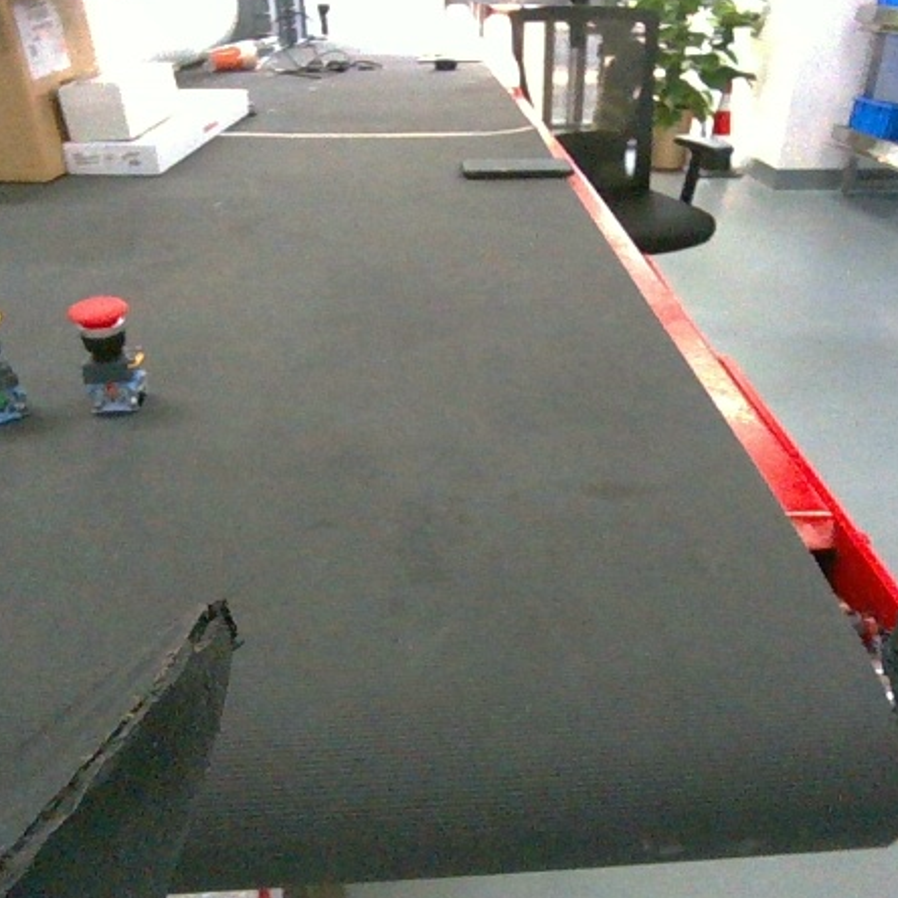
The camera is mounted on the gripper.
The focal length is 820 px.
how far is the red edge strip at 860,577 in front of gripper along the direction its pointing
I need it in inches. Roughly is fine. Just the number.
11
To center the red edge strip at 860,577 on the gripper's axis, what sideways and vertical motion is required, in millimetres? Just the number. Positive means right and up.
[+203, -230]
